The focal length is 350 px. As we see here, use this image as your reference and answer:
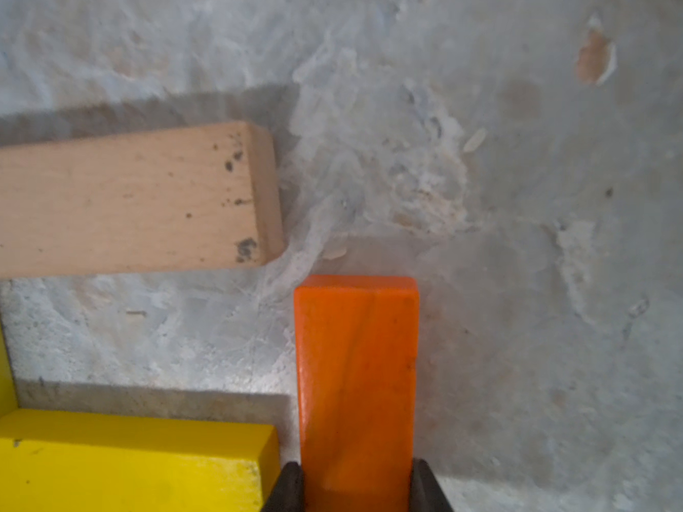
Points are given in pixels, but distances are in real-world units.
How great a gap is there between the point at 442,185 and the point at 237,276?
0.06 metres

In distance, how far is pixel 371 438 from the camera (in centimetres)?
7.9

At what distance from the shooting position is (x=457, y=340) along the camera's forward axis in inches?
3.62

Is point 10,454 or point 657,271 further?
point 10,454

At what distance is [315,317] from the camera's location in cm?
7.7

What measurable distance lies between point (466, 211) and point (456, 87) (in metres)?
0.03

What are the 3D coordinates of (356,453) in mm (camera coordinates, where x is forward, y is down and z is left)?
(80, 44, -4)

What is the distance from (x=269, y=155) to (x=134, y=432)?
0.09 metres

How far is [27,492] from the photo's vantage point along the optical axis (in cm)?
10.5

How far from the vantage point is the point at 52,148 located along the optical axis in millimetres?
84

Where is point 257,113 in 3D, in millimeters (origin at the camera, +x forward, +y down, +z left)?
(91, -34, 21)

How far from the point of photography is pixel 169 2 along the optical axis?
9.0 centimetres

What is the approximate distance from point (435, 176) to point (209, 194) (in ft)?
0.18

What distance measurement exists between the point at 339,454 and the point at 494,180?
7.3 centimetres

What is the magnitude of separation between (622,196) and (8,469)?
18.6cm

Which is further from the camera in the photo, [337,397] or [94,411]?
[94,411]

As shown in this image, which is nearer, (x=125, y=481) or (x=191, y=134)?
(x=191, y=134)

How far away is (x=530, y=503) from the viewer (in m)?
0.10

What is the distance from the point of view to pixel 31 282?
109 mm

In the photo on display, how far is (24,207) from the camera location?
8.8 centimetres

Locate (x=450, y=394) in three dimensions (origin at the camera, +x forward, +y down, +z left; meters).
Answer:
(0.095, 0.037, -0.031)
